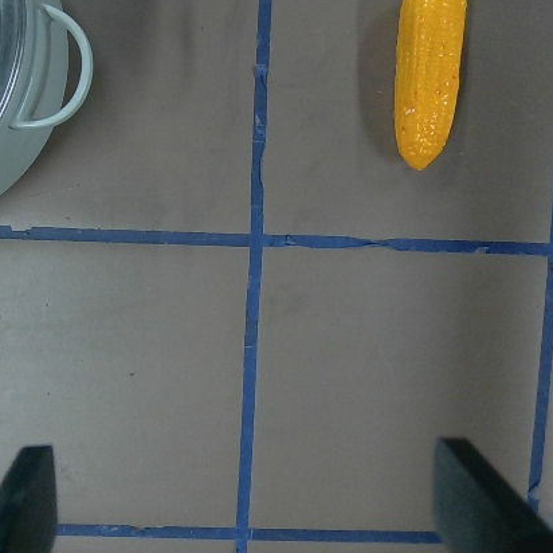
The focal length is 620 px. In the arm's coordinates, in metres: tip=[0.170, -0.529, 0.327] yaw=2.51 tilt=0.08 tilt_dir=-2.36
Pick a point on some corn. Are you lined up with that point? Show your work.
Corn: at (434, 3)
Spot straight below the gripper: (205, 299)
Error right in the picture ≈ 0.162 m
Error up in the picture ≈ 0.212 m
Picture right, in the arm's axes = (cos(yaw), sin(yaw)) = (cos(2.51), sin(2.51)) = (-0.807, 0.590)
Picture up, in the arm's axes = (-sin(yaw), cos(yaw)) = (-0.590, -0.807)
Move = error right × picture right + error up × picture up = 0.162 × (-0.807, 0.590) + 0.212 × (-0.590, -0.807) = (-0.256, -0.076) m
Target = tip + move = (0.170, -0.529) + (-0.256, -0.076) = (-0.086, -0.605) m
Length of the move = √((-0.256)² + (-0.076)²) = 0.267 m
Lined up (within 0.02 m)? 0.267 ≥ 0.02, so no
